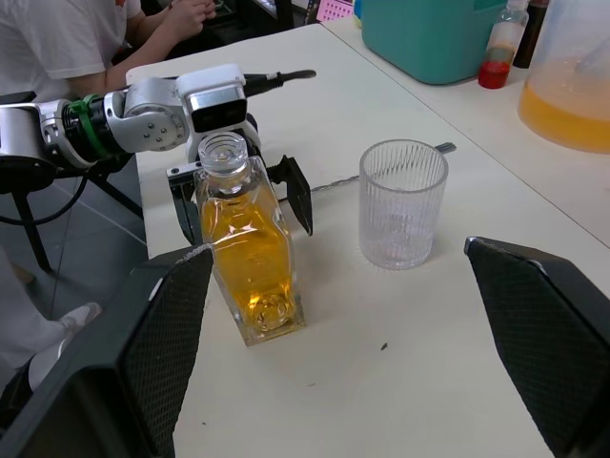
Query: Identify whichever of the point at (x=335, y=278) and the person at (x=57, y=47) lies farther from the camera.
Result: person at (x=57, y=47)
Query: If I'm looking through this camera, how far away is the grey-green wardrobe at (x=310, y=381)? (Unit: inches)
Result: not in view
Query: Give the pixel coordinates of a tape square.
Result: no tape square in this image
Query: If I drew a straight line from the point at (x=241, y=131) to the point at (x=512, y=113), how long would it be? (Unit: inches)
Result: 15.7
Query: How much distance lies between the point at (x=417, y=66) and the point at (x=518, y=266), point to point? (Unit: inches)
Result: 21.2
